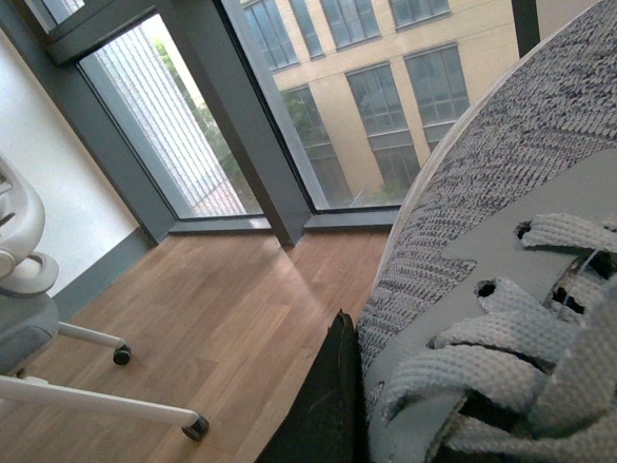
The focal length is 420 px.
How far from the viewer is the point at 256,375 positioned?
0.967 meters

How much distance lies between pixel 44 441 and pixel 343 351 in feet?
4.124

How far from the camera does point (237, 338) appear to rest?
44.25 inches

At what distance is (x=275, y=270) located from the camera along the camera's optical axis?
136.9 cm

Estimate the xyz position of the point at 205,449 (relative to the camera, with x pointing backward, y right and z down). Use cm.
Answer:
(-83.4, -20.5, 43.6)

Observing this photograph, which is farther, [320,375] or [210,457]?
[210,457]

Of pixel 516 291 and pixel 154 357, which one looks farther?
pixel 154 357

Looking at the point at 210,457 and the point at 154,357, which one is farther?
the point at 154,357

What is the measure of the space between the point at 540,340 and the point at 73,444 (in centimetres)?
119.6

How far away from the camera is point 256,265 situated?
4.767 ft

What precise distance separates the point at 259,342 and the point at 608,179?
3.463ft

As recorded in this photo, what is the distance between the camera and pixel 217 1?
1.130m

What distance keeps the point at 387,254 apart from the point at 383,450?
4.7cm

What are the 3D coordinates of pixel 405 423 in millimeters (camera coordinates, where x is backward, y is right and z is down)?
(-64, 15, 30)

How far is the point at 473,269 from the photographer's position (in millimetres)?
75

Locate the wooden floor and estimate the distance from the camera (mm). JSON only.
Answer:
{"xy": [223, 314], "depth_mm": 1248}

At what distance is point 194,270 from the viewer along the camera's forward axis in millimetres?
1578

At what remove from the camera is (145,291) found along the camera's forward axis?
1.569m
